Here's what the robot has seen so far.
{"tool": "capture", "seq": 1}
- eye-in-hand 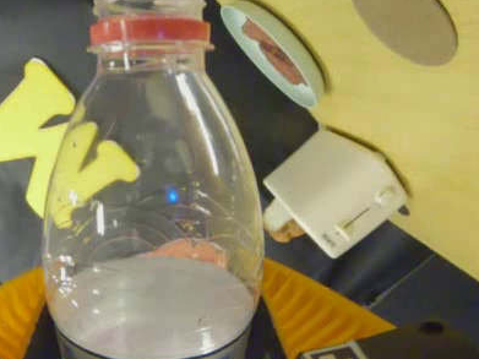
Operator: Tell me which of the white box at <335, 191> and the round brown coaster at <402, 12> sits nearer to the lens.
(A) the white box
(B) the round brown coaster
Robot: (B)
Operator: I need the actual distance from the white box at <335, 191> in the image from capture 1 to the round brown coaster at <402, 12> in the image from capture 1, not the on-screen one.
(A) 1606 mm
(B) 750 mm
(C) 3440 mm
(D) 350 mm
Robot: (D)
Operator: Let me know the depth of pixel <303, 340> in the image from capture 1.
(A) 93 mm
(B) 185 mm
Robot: (A)
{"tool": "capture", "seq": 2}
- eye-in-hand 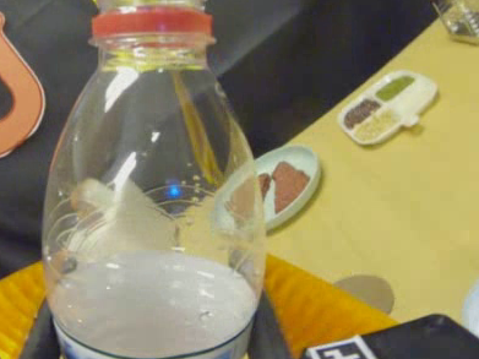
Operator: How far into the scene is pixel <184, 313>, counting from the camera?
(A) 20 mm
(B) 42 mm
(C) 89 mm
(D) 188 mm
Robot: (C)
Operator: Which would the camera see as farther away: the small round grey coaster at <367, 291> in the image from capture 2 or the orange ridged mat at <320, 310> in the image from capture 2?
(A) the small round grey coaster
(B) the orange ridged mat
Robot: (A)
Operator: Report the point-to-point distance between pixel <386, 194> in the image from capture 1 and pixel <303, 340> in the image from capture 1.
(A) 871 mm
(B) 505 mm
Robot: (B)
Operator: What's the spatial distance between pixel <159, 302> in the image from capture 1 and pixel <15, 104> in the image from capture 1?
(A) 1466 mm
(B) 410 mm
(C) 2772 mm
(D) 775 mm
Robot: (D)
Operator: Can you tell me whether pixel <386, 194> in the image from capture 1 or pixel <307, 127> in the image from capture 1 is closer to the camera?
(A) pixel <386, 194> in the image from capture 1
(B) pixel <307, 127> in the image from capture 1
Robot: (A)
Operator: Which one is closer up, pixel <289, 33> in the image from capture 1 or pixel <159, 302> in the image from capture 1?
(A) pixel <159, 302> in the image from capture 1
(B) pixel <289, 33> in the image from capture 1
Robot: (A)
